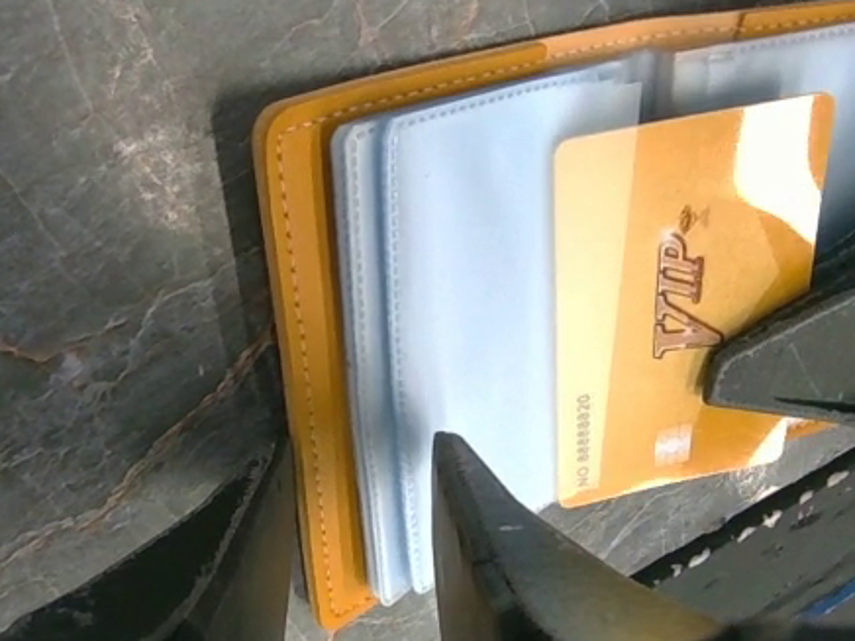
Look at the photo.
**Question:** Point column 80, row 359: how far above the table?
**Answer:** 0 mm

